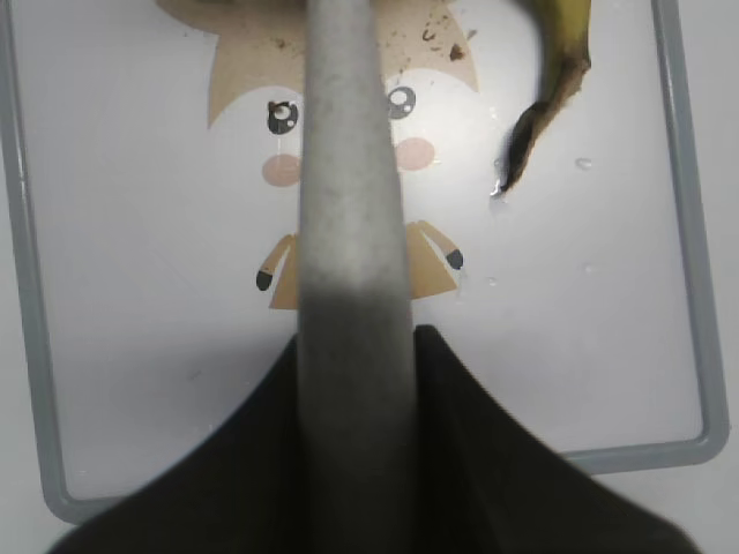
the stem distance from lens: 17.0cm
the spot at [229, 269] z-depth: 18.7cm
